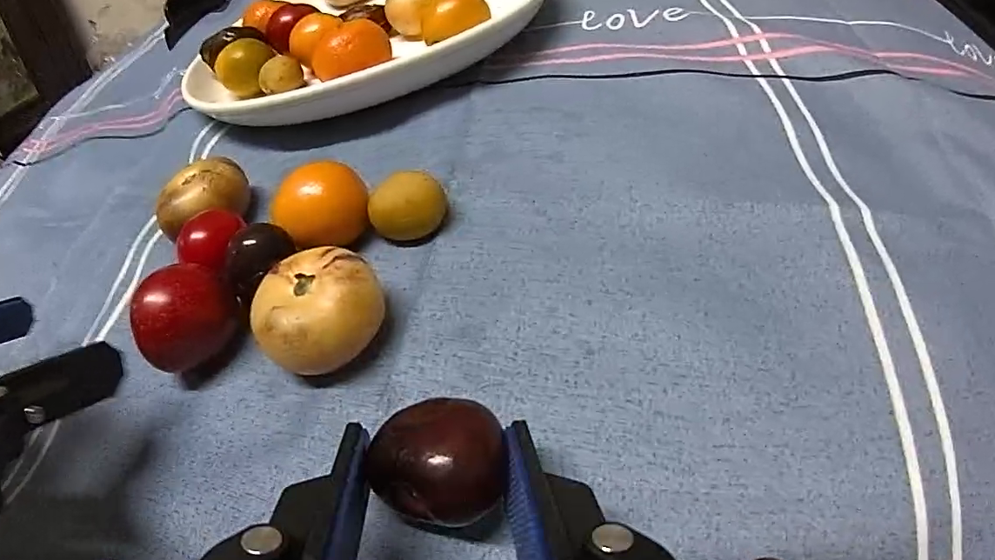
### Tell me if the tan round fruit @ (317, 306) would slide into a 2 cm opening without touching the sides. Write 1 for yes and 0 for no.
0

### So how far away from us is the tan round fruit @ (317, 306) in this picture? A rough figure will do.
0.15 m.

